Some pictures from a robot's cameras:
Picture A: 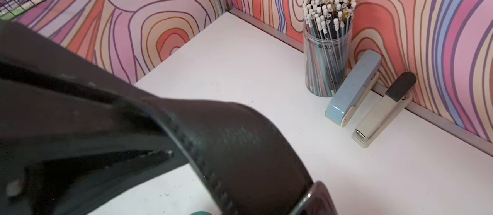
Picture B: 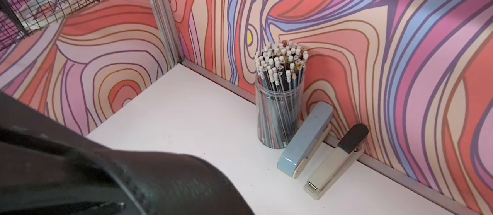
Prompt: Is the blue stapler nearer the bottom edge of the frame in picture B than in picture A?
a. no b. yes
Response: b

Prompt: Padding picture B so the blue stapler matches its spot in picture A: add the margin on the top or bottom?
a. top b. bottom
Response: b

